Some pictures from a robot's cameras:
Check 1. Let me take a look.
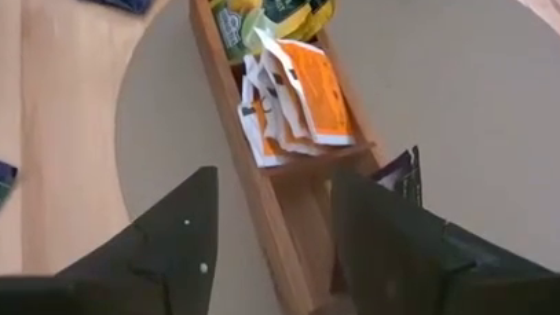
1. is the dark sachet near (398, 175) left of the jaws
nope
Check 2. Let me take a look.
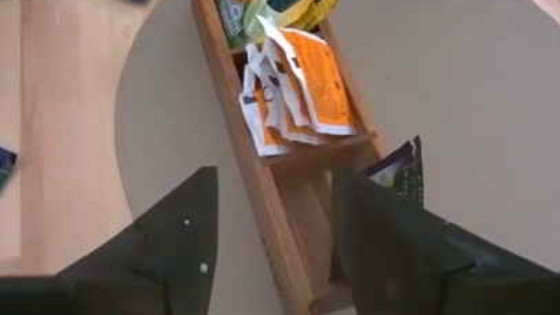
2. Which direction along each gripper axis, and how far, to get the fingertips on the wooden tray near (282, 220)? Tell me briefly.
Travel 1.2 cm right, 8.0 cm down and 10.2 cm forward.
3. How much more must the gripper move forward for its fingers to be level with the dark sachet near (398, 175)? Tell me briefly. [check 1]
9.8 cm in the pointing direction.
